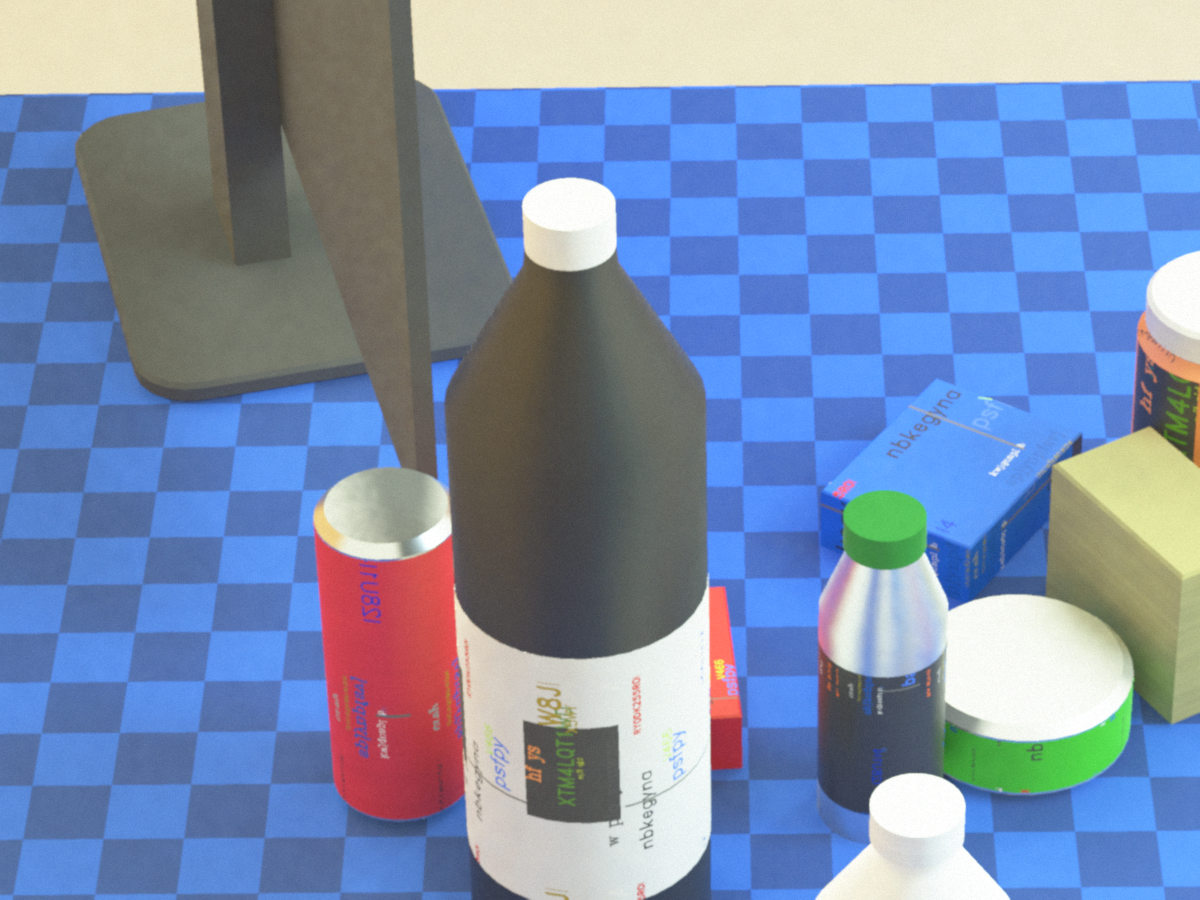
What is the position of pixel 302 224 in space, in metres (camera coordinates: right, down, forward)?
(-0.132, -0.100, 1.959)

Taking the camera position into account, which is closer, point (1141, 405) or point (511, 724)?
point (511, 724)

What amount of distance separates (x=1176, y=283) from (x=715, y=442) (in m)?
0.226

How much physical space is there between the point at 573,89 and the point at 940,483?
375 mm

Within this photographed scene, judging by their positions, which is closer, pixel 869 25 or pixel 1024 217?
pixel 1024 217

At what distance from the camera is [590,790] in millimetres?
1526

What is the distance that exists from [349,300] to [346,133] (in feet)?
0.317

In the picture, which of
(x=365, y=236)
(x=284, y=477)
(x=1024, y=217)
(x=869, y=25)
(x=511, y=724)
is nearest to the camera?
(x=511, y=724)

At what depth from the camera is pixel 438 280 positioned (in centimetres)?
192.2

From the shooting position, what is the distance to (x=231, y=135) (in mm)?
1894

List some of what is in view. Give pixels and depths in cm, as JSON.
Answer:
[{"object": "box", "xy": [960, 480], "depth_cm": 176.9}]

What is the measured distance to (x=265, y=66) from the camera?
1.877 metres

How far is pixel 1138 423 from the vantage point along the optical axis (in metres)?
1.734

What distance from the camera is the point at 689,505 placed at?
147.8cm

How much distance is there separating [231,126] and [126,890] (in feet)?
1.307

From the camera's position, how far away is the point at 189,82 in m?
3.610

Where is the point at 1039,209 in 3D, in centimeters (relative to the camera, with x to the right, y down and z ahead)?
(19.7, -10.8, 197.3)

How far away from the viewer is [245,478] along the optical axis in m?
1.829
